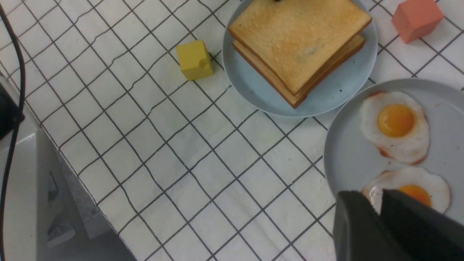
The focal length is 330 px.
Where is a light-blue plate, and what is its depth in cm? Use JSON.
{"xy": [347, 79], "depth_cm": 40.1}
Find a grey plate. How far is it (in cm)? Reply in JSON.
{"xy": [355, 163], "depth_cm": 37.7}
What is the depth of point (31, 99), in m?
0.470
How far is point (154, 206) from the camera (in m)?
0.406
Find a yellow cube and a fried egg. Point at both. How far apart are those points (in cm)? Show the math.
Yellow cube: at (192, 52), depth ≈ 40.8 cm
Fried egg: at (393, 121), depth ≈ 37.2 cm
Difference across the image ≈ 24.8 cm
Depth difference = 40.8 − 37.2 = 3.6 cm
Distance = √(difference across the image² + depth difference²) = √(24.8² + 3.6²) = 25.1 cm
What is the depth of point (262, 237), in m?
0.377
